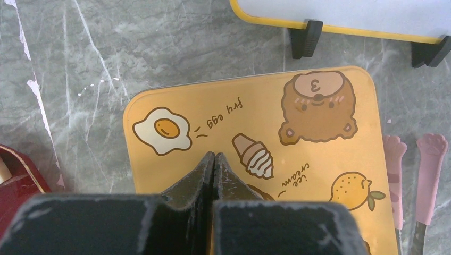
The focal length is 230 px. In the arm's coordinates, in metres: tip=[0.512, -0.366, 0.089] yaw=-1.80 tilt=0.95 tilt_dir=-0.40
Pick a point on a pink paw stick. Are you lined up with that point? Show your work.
Pink paw stick: at (433, 143)
Spot straight below the gripper: (201, 150)
Gap right in the picture ≈ 0.249 m
Gap up in the picture ≈ 0.009 m
Picture right, in the arm's axes = (cos(yaw), sin(yaw)) = (cos(-1.80), sin(-1.80)) = (-0.227, -0.974)
Picture up, in the arm's axes = (-sin(yaw), cos(yaw)) = (0.974, -0.227)
Move = gap right × picture right + gap up × picture up = 0.249 × (-0.227, -0.974) + 0.009 × (0.974, -0.227) = (-0.048, -0.245) m
Goal = tip + move = (0.512, -0.366) + (-0.048, -0.245) = (0.464, -0.611) m
Distance to move = √((-0.048)² + (-0.245)²) = 0.250 m
Lined up (within 0.02 m)? 0.250 ≥ 0.02, so no
